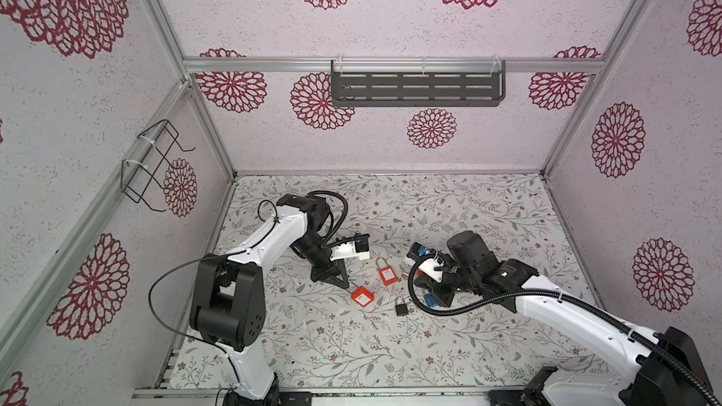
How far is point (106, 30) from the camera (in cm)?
69.5
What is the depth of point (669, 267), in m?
0.78
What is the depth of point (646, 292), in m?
0.84
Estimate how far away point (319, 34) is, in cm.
89.3
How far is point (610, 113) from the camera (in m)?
0.96
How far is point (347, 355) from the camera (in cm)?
83.7
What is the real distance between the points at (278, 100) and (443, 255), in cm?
70.5
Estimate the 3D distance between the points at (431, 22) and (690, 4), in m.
0.55
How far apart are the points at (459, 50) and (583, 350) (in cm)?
85.6
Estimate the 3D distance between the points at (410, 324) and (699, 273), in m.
0.64
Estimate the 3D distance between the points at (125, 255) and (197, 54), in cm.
56.3
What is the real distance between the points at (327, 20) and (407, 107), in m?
0.35
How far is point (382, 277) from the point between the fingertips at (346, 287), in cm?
16.3
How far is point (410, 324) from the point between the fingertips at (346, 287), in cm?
21.1
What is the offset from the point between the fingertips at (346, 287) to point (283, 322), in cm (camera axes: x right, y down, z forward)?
-17.4, 11.1, 6.5
